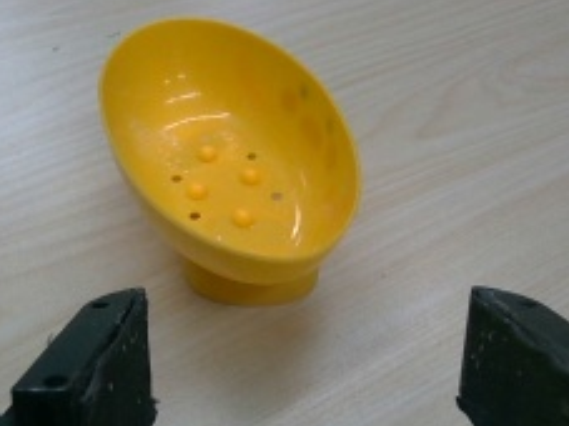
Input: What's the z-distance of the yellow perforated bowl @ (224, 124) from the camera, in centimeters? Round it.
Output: around 22 centimeters
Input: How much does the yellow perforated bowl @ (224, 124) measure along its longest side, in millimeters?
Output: around 116 millimeters
